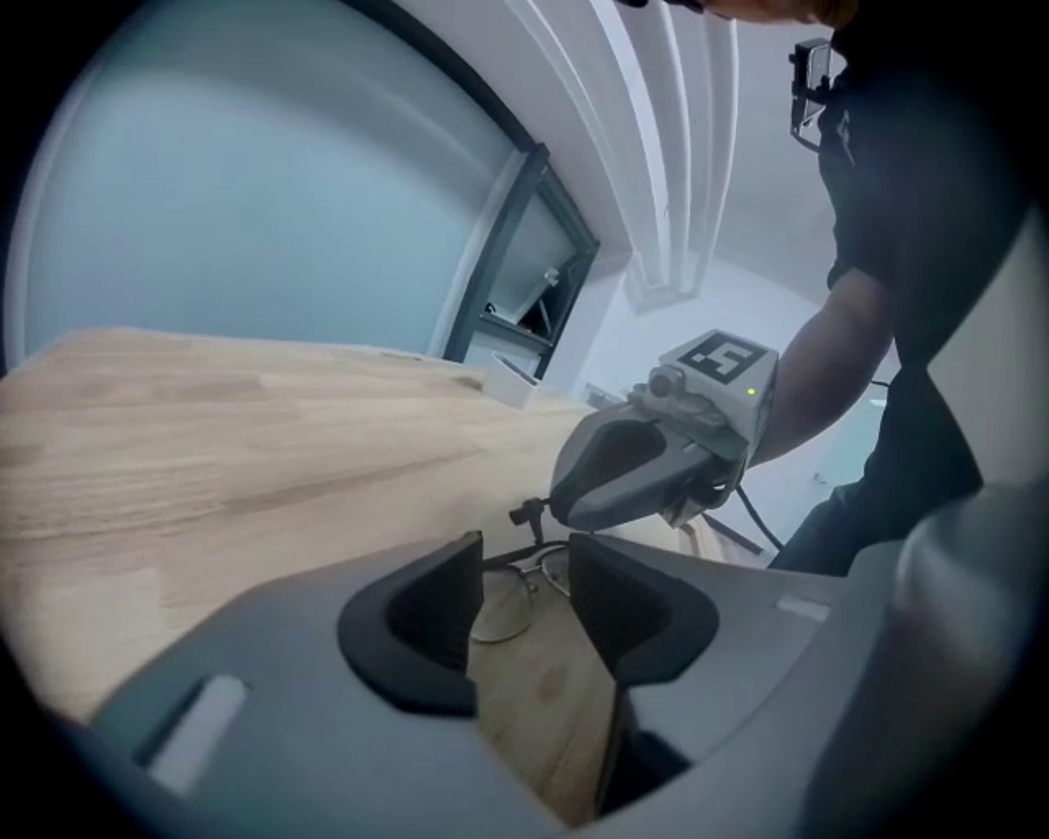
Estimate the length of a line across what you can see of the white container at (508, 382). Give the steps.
Real size: about 11.5 cm
Opposite edges: (487, 371), (533, 394)
Size in pixels = sqrt((533 - 487)^2 + (394 - 371)^2) = 51 px
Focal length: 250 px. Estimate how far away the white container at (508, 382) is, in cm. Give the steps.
Distance from the camera = focal length * real size / size in pixels = 250 * 11.5 / 51 = 56.4 cm
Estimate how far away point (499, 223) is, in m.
0.965
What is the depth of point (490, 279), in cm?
107.4
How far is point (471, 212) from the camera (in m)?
0.903
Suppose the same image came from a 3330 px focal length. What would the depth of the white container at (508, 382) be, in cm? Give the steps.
Distance from the camera = focal length * real size / size in pixels = 3330 * 11.5 / 51 = 750.9 cm
